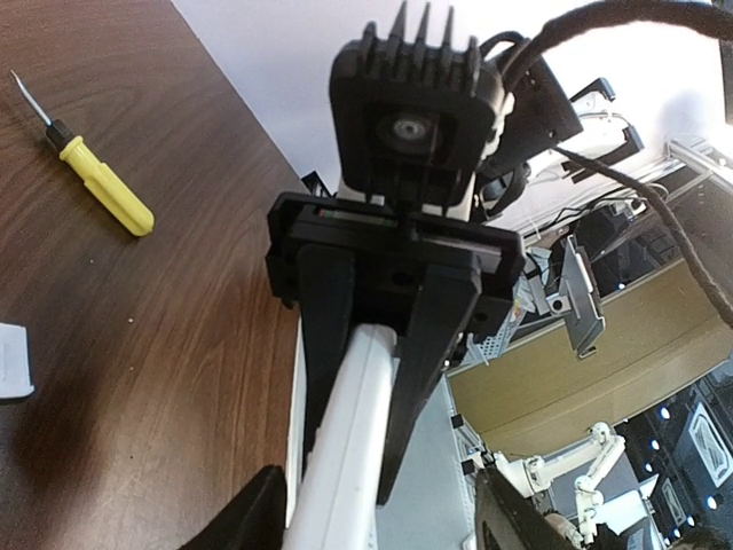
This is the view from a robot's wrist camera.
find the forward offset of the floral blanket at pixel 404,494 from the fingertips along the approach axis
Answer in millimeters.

This photo doesn't show any floral blanket.

